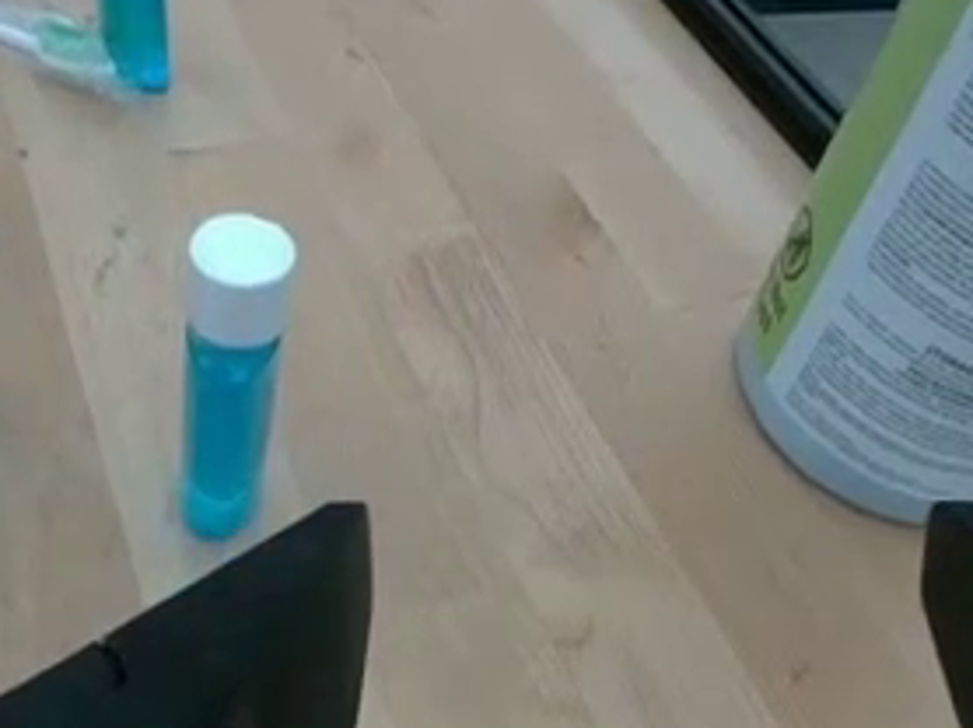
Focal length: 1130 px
**What's the tiny teal white-capped tube at (239, 243)'s width (m)?**
About 0.020 meters.

**What's the camera depth reading for the tiny teal white-capped tube at (239, 243) (m)?**
About 0.239 meters.

